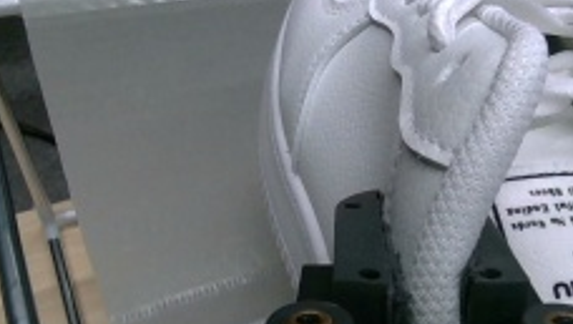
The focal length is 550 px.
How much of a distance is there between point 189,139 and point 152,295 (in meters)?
0.089

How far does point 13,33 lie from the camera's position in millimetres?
1787

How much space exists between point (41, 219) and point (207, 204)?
0.275 m

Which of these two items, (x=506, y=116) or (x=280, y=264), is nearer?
(x=506, y=116)

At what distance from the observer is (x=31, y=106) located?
61.23 inches

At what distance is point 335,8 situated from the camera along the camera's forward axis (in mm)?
167

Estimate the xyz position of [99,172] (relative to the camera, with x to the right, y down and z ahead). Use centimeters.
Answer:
(-8.1, 0.5, 25.4)

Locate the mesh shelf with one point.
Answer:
(154, 149)

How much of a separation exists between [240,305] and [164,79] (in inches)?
5.88

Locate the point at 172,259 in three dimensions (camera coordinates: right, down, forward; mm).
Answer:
(-44, 39, 219)

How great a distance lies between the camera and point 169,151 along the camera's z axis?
266 millimetres

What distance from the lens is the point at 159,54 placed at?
32.3 centimetres

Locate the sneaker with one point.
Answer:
[343, 99]

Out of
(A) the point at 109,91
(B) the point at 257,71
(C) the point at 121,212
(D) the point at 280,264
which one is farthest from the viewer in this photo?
(B) the point at 257,71

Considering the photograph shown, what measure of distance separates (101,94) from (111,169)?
0.185ft

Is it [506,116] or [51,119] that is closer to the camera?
[506,116]

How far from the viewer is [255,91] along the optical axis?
0.995 feet

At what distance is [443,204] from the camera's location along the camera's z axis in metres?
0.081

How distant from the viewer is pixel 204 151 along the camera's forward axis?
0.267 metres
